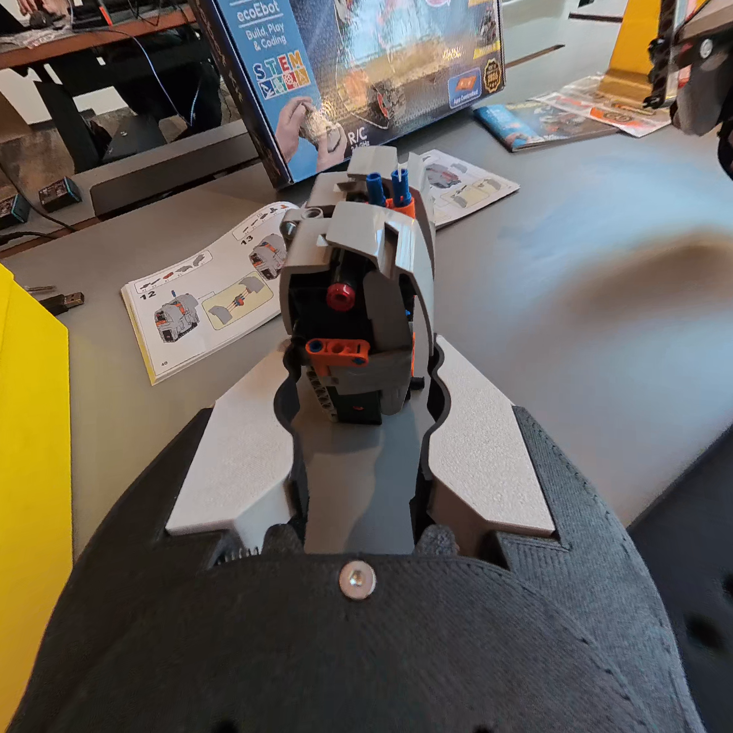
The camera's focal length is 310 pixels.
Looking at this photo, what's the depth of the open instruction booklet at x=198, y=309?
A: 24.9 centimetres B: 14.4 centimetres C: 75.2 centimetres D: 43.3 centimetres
A
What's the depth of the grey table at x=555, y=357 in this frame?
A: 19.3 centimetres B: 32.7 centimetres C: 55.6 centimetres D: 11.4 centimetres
A
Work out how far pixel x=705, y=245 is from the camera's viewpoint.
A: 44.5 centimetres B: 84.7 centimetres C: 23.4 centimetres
C
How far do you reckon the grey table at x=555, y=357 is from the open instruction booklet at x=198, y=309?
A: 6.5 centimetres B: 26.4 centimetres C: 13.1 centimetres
B
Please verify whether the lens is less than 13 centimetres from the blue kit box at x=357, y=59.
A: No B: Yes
A
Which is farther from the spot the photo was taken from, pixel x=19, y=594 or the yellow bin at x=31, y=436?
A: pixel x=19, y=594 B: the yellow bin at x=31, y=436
B
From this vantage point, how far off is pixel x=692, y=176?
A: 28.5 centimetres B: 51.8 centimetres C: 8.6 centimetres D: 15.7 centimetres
A
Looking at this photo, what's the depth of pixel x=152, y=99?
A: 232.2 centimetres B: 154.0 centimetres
B
